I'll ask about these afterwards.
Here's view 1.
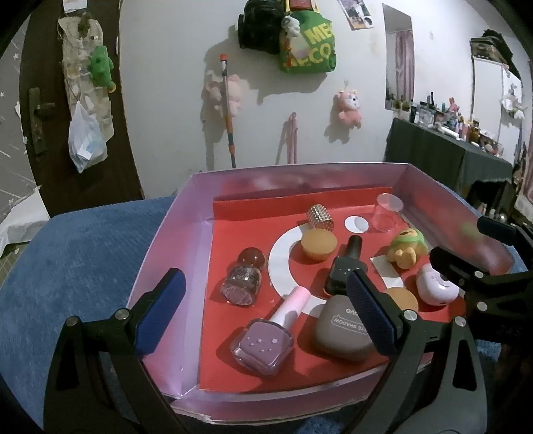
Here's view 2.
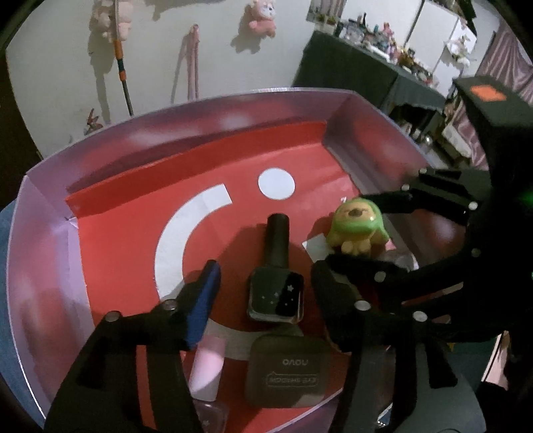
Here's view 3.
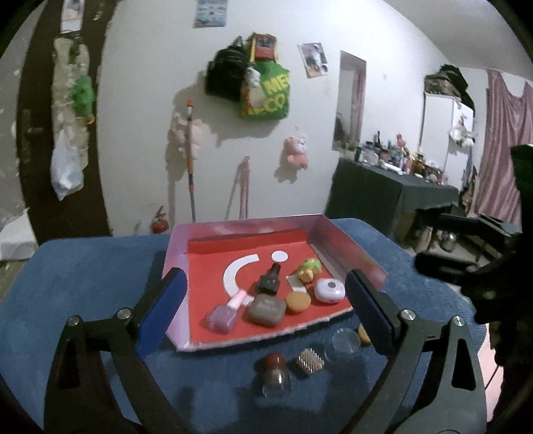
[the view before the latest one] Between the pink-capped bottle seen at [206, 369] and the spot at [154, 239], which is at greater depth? spot at [154, 239]
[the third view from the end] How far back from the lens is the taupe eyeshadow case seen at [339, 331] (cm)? 11.8
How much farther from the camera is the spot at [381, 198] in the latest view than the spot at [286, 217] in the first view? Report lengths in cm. 91.7
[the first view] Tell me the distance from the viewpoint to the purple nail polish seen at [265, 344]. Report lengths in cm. 11.3
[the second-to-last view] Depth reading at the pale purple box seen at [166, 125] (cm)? 12.3
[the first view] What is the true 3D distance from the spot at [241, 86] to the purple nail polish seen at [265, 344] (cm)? 122.1
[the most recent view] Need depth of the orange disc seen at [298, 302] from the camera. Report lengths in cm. 27.9
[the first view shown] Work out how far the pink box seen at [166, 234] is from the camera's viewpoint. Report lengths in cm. 15.2
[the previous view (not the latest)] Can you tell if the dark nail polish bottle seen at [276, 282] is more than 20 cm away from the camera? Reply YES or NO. NO.
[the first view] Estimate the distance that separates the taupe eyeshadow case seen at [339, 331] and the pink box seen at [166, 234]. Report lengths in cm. 15.0
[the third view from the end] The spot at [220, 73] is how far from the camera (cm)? 94.0
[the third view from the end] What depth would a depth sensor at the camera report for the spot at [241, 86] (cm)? 101.6
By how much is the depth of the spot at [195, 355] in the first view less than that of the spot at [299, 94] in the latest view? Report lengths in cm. 116.1
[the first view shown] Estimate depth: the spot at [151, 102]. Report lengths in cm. 98.3
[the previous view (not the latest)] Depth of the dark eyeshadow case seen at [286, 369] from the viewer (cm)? 8.8
